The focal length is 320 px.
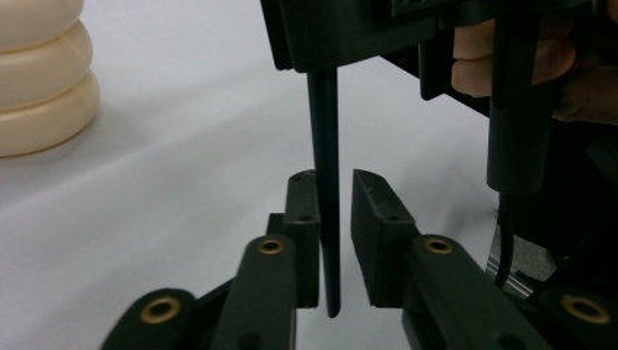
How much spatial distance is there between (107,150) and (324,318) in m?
0.18

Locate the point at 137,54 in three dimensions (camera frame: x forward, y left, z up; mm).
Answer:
(295, 161, 113)

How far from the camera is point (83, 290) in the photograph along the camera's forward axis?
15.0cm

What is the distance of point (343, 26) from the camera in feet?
0.19

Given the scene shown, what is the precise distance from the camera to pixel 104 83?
0.25 meters

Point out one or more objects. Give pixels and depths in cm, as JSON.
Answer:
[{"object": "cream ribbed pot", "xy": [40, 80], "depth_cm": 16.5}]

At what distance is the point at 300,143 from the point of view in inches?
11.07

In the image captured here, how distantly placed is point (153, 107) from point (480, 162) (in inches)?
13.39

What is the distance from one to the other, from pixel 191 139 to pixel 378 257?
0.20 metres

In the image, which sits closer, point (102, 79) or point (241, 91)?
point (102, 79)

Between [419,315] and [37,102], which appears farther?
[37,102]

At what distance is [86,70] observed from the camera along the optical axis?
0.19 metres

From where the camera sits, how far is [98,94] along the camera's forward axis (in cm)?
21.6

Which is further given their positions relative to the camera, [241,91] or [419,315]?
[241,91]

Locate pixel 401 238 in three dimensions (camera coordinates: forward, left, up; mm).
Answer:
(76, -22, -15)

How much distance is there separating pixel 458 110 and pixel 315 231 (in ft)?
1.42

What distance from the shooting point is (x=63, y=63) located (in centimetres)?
17.2

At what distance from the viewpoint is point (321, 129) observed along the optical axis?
3.28 inches
